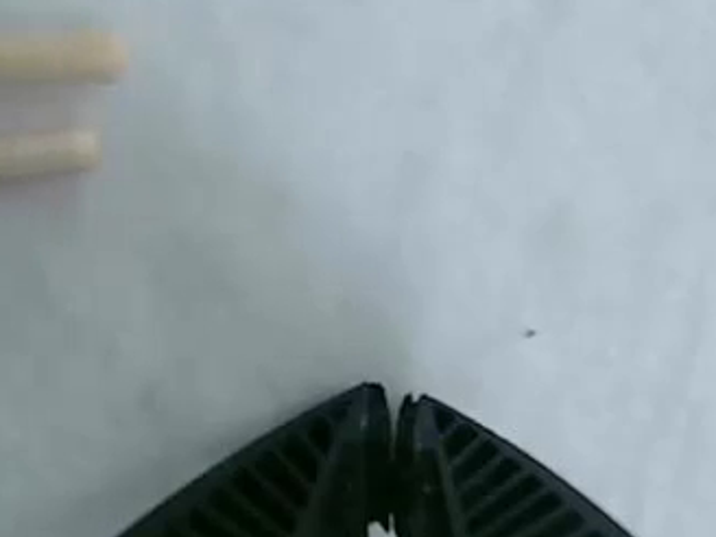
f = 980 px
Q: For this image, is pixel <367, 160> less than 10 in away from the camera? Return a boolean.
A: True
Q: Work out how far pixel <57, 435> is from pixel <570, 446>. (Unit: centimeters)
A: About 7.5 cm apart.
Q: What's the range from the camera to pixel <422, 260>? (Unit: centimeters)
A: That's 14.3 cm.
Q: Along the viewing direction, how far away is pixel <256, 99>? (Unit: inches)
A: About 5.3 in.
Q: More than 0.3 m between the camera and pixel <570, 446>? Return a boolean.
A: False
